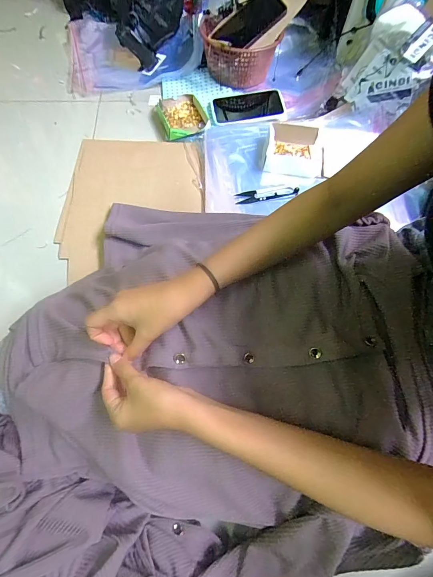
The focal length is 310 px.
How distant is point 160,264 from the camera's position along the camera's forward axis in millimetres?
393

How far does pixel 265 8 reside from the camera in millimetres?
701

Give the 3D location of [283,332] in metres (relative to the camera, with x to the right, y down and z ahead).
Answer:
(0.078, 0.052, 0.367)

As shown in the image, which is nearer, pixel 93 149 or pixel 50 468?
pixel 50 468

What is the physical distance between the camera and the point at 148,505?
1.103 ft

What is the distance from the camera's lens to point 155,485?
0.33 m

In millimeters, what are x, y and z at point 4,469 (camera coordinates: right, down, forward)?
(-245, 209, 360)

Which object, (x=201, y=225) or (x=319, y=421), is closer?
(x=319, y=421)

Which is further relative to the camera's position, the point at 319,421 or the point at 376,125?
the point at 376,125

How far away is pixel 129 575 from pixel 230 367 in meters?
0.24

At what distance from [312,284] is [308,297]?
0.71 inches

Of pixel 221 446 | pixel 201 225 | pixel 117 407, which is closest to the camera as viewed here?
pixel 221 446

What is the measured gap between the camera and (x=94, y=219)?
1.999 feet

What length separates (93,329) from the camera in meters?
0.33

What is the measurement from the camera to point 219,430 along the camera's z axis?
0.28m

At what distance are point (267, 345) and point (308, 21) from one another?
851 millimetres

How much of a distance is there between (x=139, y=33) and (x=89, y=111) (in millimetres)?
233

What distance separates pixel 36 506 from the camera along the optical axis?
1.166 ft

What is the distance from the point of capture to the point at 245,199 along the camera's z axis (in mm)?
593

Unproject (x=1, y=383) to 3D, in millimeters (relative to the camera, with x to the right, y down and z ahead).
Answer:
(-258, 114, 374)

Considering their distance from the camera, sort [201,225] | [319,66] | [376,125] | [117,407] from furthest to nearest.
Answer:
[319,66], [376,125], [201,225], [117,407]

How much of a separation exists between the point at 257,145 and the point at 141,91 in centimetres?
36.2

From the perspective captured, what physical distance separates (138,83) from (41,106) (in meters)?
0.24
